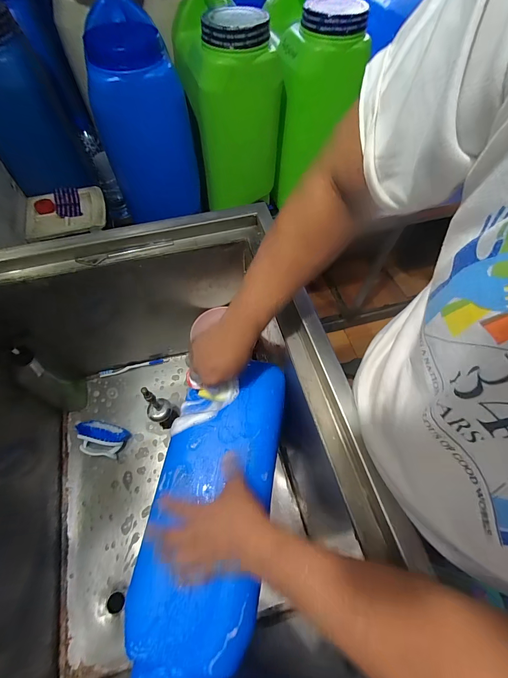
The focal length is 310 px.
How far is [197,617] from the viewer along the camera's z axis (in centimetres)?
35.9

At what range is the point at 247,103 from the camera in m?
0.635

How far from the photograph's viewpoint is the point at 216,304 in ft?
2.457

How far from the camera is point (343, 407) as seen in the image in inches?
15.80

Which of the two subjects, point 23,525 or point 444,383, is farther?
point 23,525

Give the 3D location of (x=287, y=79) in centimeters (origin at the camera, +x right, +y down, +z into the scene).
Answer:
(6.7, -52.0, 61.7)

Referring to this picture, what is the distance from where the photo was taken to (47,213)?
0.720 metres

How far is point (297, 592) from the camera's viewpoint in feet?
0.901

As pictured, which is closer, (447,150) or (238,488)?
(447,150)

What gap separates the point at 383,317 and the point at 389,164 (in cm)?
152.6

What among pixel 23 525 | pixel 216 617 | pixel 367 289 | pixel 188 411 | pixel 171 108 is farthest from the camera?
pixel 367 289

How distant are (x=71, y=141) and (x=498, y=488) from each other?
3.188ft

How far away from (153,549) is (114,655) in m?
0.428

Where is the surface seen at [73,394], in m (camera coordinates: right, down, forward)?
(-0.470, 0.144, 0.803)

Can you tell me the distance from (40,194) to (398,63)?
32.44 inches

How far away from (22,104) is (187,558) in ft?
2.844

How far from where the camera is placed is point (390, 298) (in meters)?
1.706

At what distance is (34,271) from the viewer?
53.2 cm

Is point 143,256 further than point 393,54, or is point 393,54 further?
point 143,256

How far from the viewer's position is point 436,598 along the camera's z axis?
0.240 meters

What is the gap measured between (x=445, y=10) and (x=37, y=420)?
3.035ft

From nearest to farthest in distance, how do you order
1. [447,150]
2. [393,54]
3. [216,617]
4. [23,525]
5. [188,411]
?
[447,150], [393,54], [216,617], [188,411], [23,525]

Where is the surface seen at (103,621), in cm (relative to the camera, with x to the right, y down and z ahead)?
(-30.4, 57.1, 62.2)
